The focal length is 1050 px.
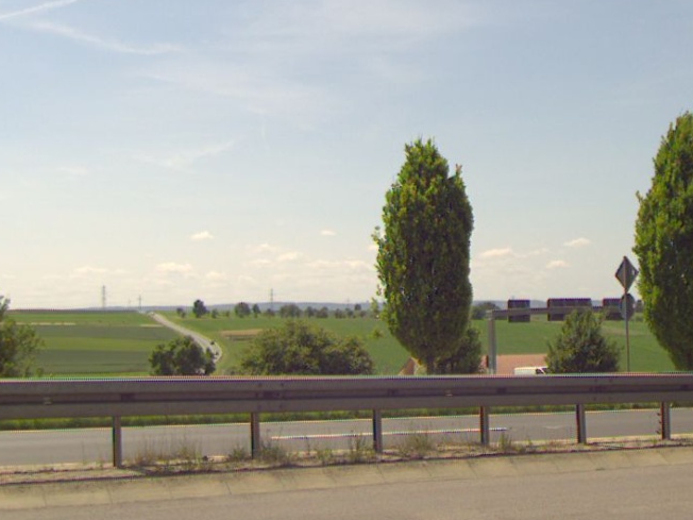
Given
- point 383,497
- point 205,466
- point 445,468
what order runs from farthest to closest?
point 445,468
point 205,466
point 383,497

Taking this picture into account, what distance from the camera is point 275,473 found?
897cm

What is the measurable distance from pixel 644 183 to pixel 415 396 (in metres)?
27.5

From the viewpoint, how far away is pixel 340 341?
4840cm

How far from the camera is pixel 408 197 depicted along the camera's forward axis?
30.5 metres

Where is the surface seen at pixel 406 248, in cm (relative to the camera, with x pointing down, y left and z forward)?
(-33, -179, 3121)

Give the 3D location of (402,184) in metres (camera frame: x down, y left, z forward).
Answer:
(-2.10, -1.64, 30.58)

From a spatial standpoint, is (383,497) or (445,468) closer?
(383,497)

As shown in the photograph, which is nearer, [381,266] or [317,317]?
[381,266]

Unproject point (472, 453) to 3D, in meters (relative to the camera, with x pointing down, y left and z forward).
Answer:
(1.81, -1.22, 10.03)

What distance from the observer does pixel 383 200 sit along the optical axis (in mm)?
31233

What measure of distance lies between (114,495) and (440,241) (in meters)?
22.5

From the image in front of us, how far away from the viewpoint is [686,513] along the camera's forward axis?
25.5 ft

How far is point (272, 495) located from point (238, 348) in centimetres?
3923

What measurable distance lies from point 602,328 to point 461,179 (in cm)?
2663

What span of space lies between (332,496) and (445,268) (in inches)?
877

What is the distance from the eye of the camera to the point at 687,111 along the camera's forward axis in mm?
35625

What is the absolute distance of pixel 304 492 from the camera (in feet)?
28.1

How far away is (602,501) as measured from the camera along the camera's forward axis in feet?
26.9

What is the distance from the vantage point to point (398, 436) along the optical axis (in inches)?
439

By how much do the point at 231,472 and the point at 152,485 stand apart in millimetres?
702

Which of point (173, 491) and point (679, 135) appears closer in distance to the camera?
point (173, 491)

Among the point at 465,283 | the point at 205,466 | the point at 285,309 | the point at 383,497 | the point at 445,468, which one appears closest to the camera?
the point at 383,497
